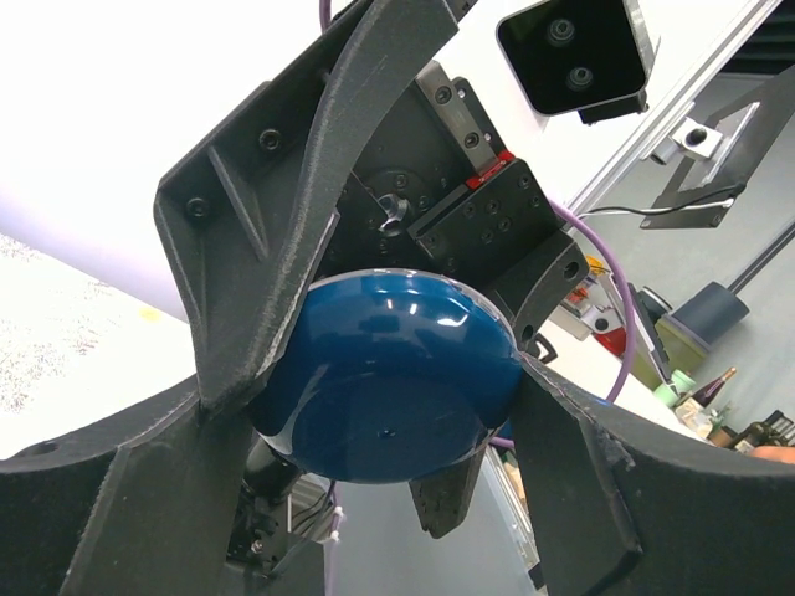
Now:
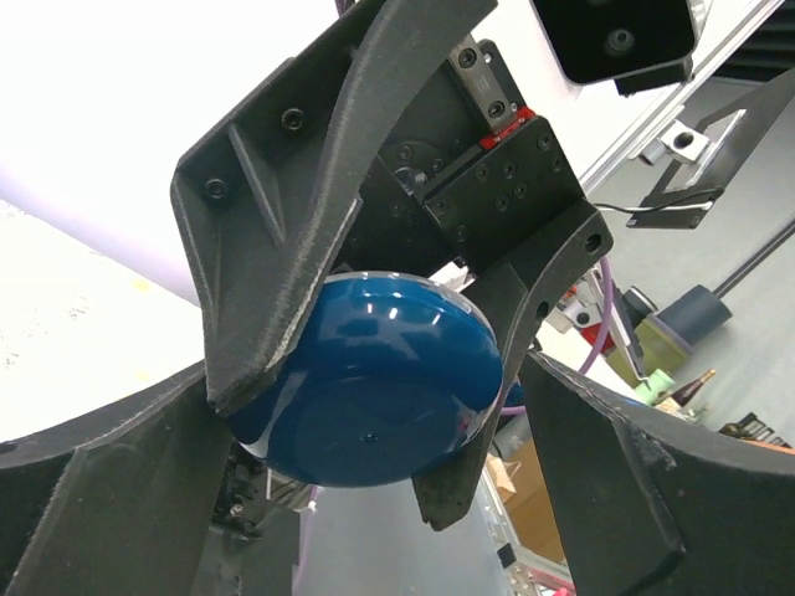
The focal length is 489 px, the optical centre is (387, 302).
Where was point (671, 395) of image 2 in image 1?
[692, 396]
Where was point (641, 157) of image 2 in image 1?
[653, 156]
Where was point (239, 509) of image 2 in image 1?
[259, 545]
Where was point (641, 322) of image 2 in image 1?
[656, 322]
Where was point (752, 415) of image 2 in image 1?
[778, 412]
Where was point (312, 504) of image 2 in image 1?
[335, 534]
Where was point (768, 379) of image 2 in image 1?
[792, 374]
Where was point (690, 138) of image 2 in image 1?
[702, 134]
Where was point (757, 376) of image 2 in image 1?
[780, 372]
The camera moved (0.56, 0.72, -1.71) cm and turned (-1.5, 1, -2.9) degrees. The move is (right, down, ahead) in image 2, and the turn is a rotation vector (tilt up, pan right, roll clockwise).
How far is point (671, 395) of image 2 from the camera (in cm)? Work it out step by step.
Match in image 1: (692, 396)
Lens distortion: small
With the camera's turn undone = (692, 396) rotated by (1.5, -1, 2.9) degrees = (674, 397)
Disparity in x = 674 − 671 = 3 px, too small to triangulate
Depth ≈ 248.5 cm
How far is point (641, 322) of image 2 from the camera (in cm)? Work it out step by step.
Match in image 1: (656, 322)
Lens distortion: small
With the camera's turn undone = (656, 322) rotated by (1.5, -1, 2.9) degrees = (644, 322)
Disparity in x = 644 − 641 = 3 px, too small to triangulate
Depth ≈ 266.7 cm
